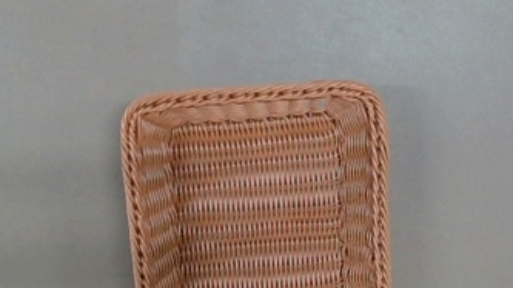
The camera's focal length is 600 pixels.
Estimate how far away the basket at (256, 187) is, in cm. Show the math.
Actual span ≈ 24.1 cm
Opposite edges: (135, 267), (387, 249)
Span in the image = √((387 - 135)² + (267 - 249)²) = 253 px
Depth = focal length × actual span / span in the image = 600 × 24.1 / 253 = 57.2 cm
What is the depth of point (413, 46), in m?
0.602
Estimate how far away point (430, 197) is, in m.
0.627
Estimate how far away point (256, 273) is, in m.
0.630
